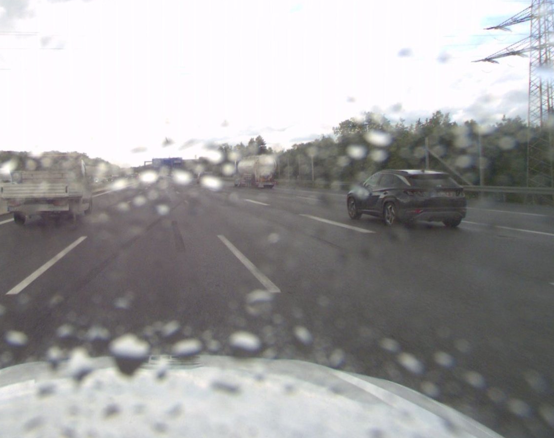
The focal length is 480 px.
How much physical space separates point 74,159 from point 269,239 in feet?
25.9

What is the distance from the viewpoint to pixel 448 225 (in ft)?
42.9

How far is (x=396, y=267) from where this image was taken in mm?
8542

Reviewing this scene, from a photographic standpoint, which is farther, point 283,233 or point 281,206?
point 281,206

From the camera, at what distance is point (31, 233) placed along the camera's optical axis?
1216 centimetres

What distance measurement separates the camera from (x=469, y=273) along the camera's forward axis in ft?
27.2

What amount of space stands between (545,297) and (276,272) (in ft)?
10.7

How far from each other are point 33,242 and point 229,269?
5.69 metres

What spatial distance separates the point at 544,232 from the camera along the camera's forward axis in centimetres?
1387

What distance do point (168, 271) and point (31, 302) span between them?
251 cm

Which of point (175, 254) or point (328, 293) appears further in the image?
point (175, 254)

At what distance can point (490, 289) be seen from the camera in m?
7.18

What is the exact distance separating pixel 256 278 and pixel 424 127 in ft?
268

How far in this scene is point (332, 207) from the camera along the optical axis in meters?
22.5

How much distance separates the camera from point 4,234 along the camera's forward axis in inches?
473

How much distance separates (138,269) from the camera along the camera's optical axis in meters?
7.65

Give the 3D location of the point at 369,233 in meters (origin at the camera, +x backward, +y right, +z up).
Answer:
(-12.96, 2.07, -0.30)

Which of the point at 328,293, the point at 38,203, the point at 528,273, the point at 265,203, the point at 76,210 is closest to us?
the point at 328,293

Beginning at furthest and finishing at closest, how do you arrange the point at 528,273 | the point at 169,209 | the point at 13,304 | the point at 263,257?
1. the point at 169,209
2. the point at 263,257
3. the point at 528,273
4. the point at 13,304

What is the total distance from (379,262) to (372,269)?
69cm

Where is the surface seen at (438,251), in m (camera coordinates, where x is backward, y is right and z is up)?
(-10.41, 2.89, -0.56)

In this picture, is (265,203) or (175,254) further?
(265,203)

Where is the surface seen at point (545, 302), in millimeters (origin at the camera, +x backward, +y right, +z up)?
(-6601, 2909, -901)
